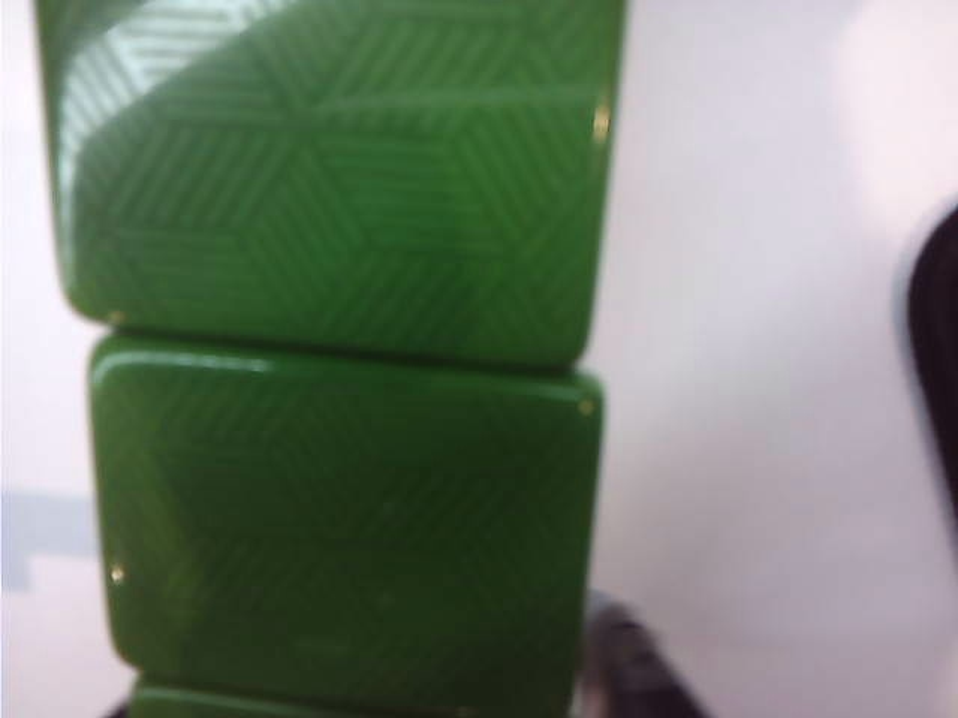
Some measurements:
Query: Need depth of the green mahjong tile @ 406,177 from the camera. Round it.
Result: 0.05 meters
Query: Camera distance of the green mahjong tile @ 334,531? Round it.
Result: 0.06 meters
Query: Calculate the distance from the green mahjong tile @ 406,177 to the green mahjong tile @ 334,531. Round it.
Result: 0.03 meters
